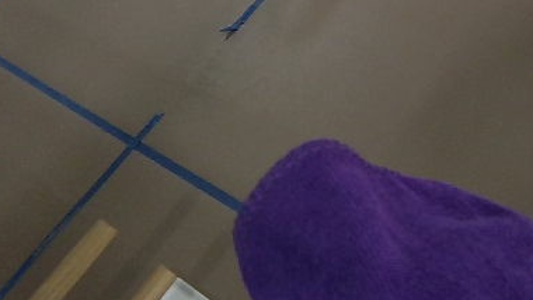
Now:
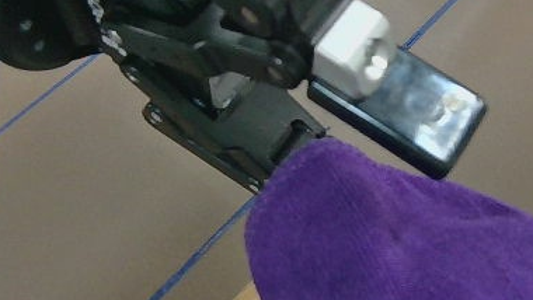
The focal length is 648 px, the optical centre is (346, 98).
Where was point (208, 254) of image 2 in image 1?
[41, 259]
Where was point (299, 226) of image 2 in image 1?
moved
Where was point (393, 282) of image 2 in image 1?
moved
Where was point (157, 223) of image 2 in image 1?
out of view
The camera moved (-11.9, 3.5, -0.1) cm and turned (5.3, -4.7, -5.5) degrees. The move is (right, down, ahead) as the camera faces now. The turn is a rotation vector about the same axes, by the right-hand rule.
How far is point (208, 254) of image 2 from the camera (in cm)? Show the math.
Same point in image 1: (41, 259)
Lens distortion: small
Corrected for the turn = (41, 259) rotated by (-5.3, 4.7, 5.5) degrees = (80, 290)
Disparity in x = 80 - 208 = -128 px
Pixels from centre = 80 - 346 = -266 px
Depth = (focal length × move right - pixels from centre × move ahead) / disparity = (648 × (-11.9) - (-266) × (-0.1)) / (-128) = (-7711.2 - 26.6) / (-128) = -7737.8 / (-128) = 60.5 cm
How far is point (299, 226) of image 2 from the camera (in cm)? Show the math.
Same point in image 1: it moved, so can't triangulate
Depth by eye ≈ 16.4 cm
